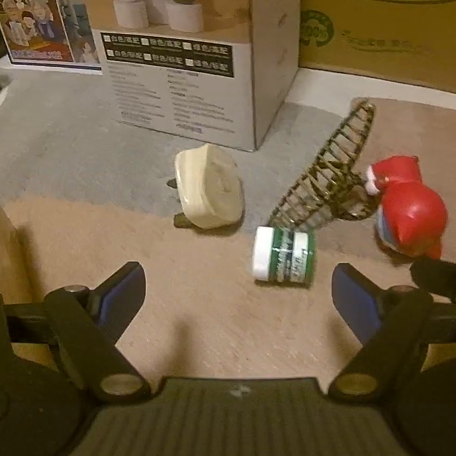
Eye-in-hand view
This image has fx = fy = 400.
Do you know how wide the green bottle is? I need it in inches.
1.3in

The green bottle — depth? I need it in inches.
8.4in

